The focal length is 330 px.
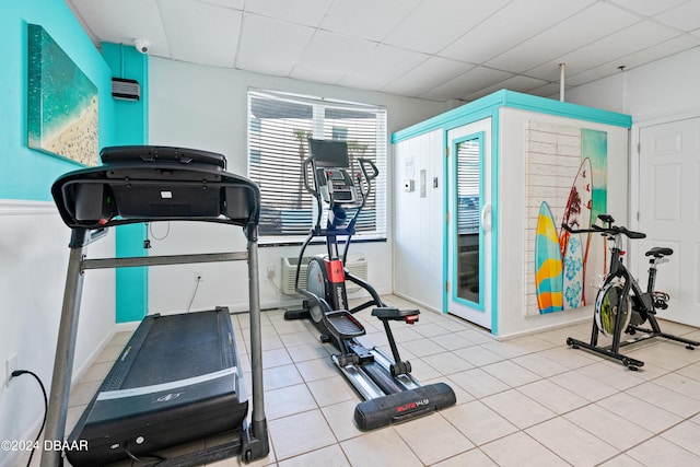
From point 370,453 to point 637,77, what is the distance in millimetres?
4696

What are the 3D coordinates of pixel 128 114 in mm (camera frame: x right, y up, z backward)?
(-2262, 1218, -3416)

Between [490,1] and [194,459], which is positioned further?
[490,1]

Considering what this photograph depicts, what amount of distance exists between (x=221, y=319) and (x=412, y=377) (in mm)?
1678

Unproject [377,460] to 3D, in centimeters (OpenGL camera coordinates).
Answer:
(13, -109, -160)

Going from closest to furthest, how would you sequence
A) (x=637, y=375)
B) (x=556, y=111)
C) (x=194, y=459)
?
(x=194, y=459) → (x=637, y=375) → (x=556, y=111)

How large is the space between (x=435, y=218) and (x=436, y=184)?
396mm

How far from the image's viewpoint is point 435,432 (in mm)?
1803

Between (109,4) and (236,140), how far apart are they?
5.15 feet

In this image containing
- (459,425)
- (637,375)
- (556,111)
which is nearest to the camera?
(459,425)

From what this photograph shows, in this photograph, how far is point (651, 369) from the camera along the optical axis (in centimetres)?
252

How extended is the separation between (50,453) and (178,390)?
1.65 ft

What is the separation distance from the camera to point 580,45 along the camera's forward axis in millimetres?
3271

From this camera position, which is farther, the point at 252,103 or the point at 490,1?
the point at 252,103

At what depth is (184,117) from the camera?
366cm

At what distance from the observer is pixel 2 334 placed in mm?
1509

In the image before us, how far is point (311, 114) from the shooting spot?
432cm

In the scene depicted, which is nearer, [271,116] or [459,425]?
[459,425]

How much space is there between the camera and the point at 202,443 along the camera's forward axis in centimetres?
172

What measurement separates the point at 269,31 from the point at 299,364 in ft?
9.61

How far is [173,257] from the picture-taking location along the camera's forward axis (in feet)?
4.91

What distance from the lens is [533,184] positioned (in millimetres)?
3180

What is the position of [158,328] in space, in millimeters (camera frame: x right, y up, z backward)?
(-1520, -754, -2648)
